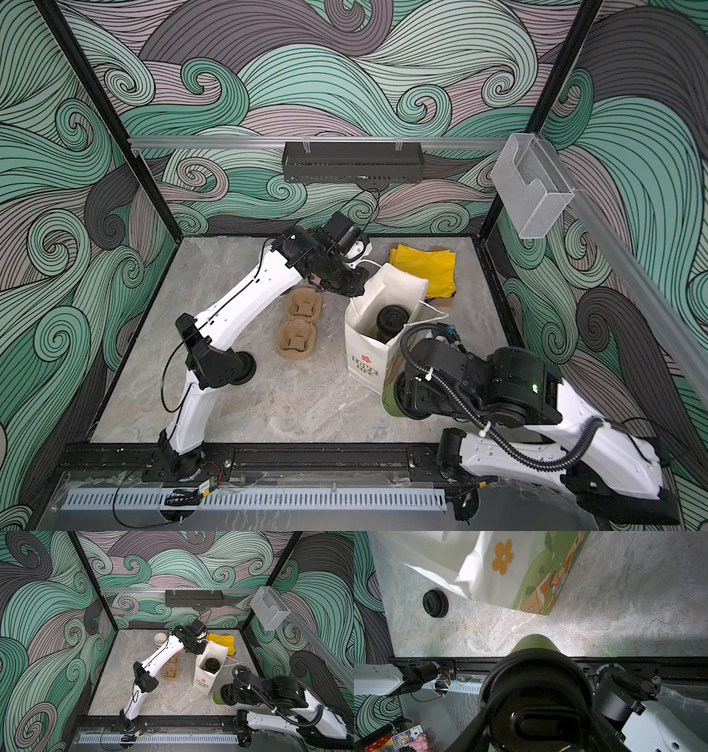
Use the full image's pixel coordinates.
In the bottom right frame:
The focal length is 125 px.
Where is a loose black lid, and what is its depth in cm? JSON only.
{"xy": [435, 603], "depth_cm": 41.2}
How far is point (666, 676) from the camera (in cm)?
27.9
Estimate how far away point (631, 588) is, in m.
0.277
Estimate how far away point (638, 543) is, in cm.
26.2
